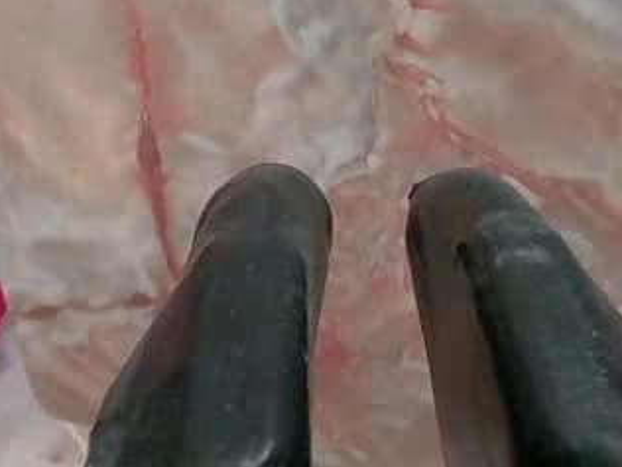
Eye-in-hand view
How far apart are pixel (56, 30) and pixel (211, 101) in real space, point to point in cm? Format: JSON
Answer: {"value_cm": 9.6}
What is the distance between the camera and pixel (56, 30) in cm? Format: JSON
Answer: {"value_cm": 45.1}
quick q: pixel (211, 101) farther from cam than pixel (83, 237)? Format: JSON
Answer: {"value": false}
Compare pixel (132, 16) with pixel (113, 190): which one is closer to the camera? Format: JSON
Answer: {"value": "pixel (132, 16)"}
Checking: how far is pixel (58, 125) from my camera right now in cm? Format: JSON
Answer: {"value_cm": 48.9}
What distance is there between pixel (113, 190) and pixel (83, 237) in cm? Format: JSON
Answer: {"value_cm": 5.3}
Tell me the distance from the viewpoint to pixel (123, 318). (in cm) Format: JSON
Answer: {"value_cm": 57.8}
